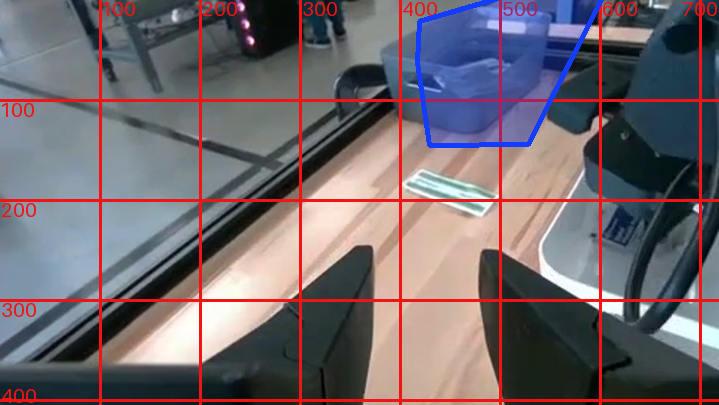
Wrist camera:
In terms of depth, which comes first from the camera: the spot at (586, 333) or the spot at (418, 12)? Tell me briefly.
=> The spot at (586, 333), I think.
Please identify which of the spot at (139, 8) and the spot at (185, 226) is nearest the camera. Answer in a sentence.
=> That would be the spot at (185, 226).
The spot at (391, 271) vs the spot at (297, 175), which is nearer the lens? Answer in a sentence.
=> The spot at (391, 271) is in front.
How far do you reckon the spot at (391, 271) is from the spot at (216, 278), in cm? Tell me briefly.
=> Around 15.0 centimeters, point to point.
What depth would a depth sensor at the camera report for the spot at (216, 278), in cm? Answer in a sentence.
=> Its depth is about 41.3 centimeters.
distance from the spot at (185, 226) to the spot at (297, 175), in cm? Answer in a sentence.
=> I get 165.6 centimeters.
